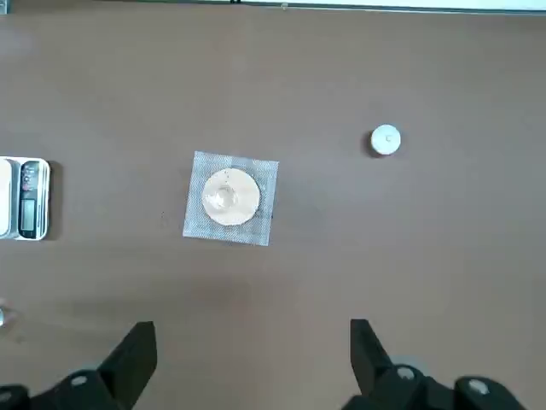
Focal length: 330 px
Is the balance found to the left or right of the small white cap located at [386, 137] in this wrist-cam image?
left
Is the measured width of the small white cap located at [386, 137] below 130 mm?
yep
